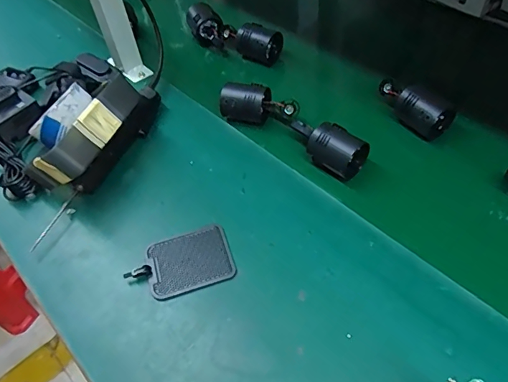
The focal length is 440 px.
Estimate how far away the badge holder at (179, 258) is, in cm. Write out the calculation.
Edge pixels: (123, 277), (228, 243)
Actual size: about 12.9 cm
Size in the image = sqrt((228 - 123)^2 + (277 - 243)^2) = 110 px
Distance = focal length * actual size / size in the image = 440 * 12.9 / 110 = 51.6 cm
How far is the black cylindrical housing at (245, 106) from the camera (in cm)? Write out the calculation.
Edge pixels: (219, 100), (271, 100)
Actual size: about 7.9 cm
Size in the image = 271 - 219 = 52 px
Distance = focal length * actual size / size in the image = 440 * 7.9 / 52 = 66.8 cm
